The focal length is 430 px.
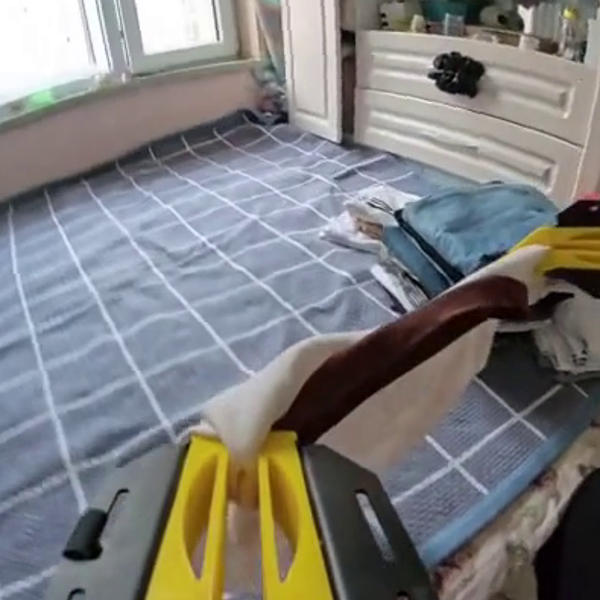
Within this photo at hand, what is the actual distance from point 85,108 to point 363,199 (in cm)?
118.4

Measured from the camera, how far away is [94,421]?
63.0 cm

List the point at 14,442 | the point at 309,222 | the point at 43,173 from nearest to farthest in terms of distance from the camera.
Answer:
the point at 14,442, the point at 309,222, the point at 43,173

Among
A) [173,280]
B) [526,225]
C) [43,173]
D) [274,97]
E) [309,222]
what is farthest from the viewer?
[274,97]

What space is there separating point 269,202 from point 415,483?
3.248 ft

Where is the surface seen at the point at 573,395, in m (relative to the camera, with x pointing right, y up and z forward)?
(0.527, -0.146, 0.723)

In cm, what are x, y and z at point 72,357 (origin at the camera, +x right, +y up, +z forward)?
(-44.6, -9.5, 76.2)

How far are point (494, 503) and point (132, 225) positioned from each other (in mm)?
1175

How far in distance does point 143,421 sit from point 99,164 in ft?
4.591

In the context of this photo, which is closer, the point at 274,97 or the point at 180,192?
the point at 180,192

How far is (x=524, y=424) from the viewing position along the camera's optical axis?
2.180 feet

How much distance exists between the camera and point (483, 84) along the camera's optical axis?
1.226 metres

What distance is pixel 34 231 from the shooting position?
1.271 meters

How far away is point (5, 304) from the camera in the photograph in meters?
0.931

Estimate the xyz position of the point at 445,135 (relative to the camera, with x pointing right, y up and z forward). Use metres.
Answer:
(0.491, 0.571, 1.411)

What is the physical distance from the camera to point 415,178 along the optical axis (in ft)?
5.024

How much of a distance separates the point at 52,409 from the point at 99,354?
6.04 inches

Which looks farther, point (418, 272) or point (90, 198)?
point (90, 198)

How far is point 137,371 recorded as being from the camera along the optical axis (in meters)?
0.736

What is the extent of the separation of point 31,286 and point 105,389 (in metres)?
0.507

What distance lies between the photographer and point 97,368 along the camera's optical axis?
0.741 meters

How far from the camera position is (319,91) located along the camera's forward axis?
171.7cm

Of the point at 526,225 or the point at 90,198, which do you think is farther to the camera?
the point at 90,198
